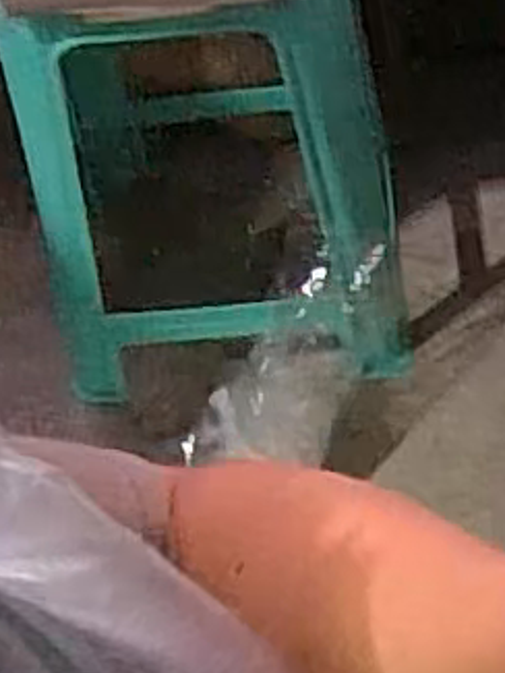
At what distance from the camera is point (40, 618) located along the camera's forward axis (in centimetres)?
25.8

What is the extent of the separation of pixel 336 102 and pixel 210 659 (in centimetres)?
85.7

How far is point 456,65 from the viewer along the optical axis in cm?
127.8

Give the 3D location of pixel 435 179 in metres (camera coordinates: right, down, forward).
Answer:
(0.232, -0.198, 1.439)

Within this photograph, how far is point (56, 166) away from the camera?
3.952 ft

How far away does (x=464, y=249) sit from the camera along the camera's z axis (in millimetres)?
1444

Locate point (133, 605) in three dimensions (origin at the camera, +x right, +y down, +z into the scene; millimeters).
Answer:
(-26, 59, 271)

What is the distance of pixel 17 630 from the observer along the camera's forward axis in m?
0.25

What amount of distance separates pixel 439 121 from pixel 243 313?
1.107 feet

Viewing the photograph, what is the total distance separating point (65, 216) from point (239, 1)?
37.1 centimetres

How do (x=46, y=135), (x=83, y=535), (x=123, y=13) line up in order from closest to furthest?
1. (x=83, y=535)
2. (x=123, y=13)
3. (x=46, y=135)

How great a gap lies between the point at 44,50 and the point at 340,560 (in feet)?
2.61

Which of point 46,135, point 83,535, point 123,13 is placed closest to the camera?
point 83,535

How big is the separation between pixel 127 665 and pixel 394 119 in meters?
1.18

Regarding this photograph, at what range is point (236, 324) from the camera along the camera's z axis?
1310 mm

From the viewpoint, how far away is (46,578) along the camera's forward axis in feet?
0.85

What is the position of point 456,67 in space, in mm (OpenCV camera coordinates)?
(232, -306, 1281)

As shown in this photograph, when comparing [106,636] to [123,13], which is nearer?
[106,636]

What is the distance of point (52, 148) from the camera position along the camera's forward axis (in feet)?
3.92

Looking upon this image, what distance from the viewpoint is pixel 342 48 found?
1028 mm

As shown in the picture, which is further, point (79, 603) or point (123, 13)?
point (123, 13)

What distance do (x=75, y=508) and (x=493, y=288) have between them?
1212 mm

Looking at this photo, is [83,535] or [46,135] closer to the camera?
[83,535]
